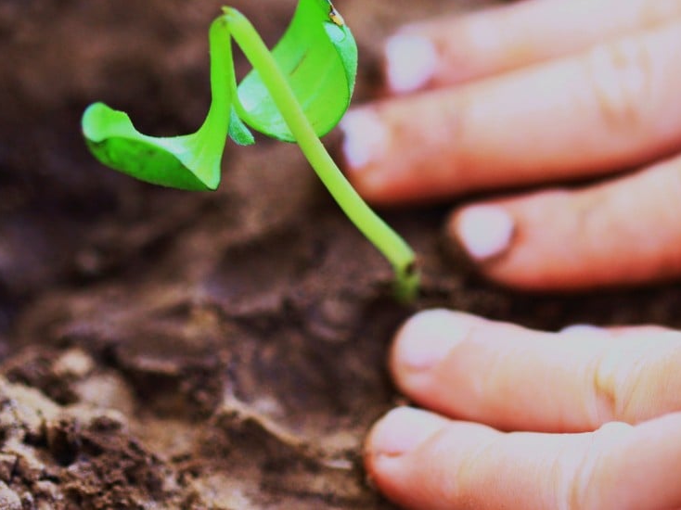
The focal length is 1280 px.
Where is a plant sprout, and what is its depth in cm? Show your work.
Pixel: (264, 108)
Edge pixels: (88, 108), (336, 121)
Size in the image = √((336 − 88)² + (121 − 108)²) = 248 px
Physical size ≈ 3.4 cm
Depth = focal length × physical size ÷ size in the image = 1280 × 3.4 ÷ 248 = 17.5 cm
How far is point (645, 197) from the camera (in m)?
0.227
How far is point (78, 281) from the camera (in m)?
0.235
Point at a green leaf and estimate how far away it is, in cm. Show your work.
Pixel: (306, 70)
Edge pixels: (274, 136), (333, 6)
Size in the image = √((333 − 274)² + (136 − 6)²) = 143 px
Physical size ≈ 2.0 cm
Depth = focal length × physical size ÷ size in the image = 1280 × 2.0 ÷ 143 = 17.9 cm
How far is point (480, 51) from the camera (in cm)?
25.9
